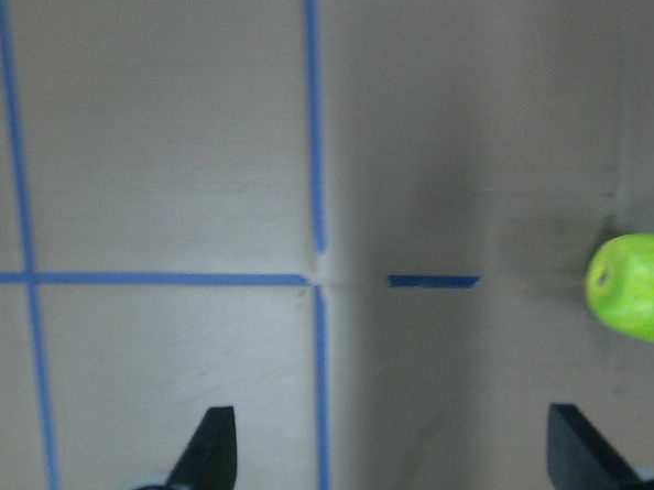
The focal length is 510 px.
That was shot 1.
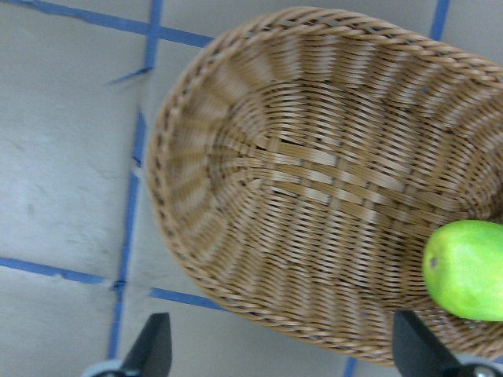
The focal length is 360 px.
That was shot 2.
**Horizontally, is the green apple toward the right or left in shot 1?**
right

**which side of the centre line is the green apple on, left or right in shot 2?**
right

